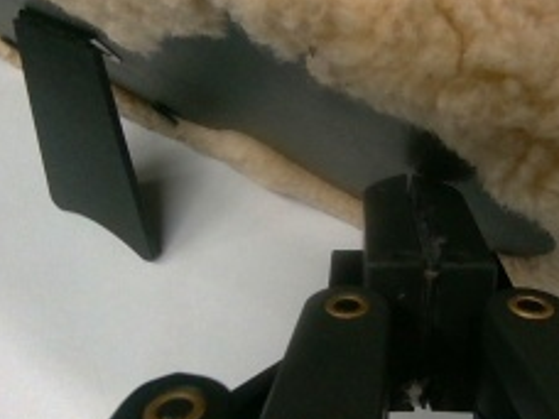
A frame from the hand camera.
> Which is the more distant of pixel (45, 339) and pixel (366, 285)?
Pixel (45, 339).
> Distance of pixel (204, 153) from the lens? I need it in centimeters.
About 20.0 centimeters.
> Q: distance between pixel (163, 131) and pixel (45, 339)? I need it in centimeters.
About 8.2 centimeters.
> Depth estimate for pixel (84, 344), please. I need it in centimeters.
About 17.2 centimeters.
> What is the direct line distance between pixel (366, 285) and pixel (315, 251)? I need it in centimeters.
About 9.2 centimeters.
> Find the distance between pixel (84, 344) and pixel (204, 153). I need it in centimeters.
About 7.5 centimeters.
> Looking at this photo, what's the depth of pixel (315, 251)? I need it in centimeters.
About 17.1 centimeters.
